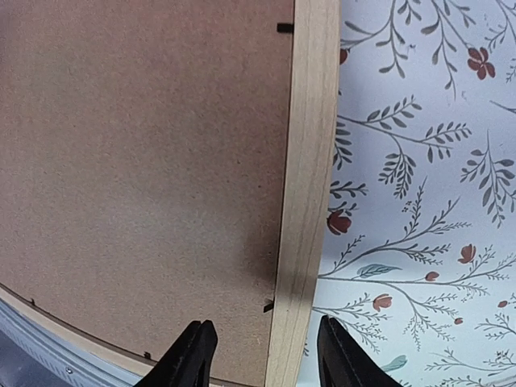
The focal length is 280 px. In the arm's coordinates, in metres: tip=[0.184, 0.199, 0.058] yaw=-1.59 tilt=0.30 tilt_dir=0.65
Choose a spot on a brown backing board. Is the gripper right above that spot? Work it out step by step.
Brown backing board: pixel (143, 109)
Where the gripper would land: (274, 293)
Offset right in the picture ≈ -0.061 m
Offset up in the picture ≈ 0.086 m
Picture right, in the arm's axes = (cos(yaw), sin(yaw)) = (cos(-1.59), sin(-1.59)) = (-0.019, -1.000)
Picture up, in the arm's axes = (-sin(yaw), cos(yaw)) = (1.000, -0.019)
Move = offset right × picture right + offset up × picture up = -0.061 × (-0.019, -1.000) + 0.086 × (1.000, -0.019) = (0.087, 0.059) m
Target = tip + move = (0.184, 0.199) + (0.087, 0.059) = (0.271, 0.258) m
Distance to move = √(0.087² + 0.059²) = 0.105 m
Lined up (within 0.02 m)? 0.105 ≥ 0.02, so no
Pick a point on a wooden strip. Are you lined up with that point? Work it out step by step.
Wooden strip: pixel (316, 16)
Where the gripper would land: (274, 293)
Offset right in the picture ≈ 0.019 m
Offset up in the picture ≈ 0.118 m
Picture right, in the arm's axes = (cos(yaw), sin(yaw)) = (cos(-1.59), sin(-1.59)) = (-0.019, -1.000)
Picture up, in the arm's axes = (-sin(yaw), cos(yaw)) = (1.000, -0.019)
Move = offset right × picture right + offset up × picture up = 0.019 × (-0.019, -1.000) + 0.118 × (1.000, -0.019) = (0.118, -0.021) m
Target = tip + move = (0.184, 0.199) + (0.118, -0.021) = (0.302, 0.178) m
Distance to move = √(0.118² + (-0.021)²) = 0.120 m
Lined up (within 0.02 m)? 0.120 ≥ 0.02, so no
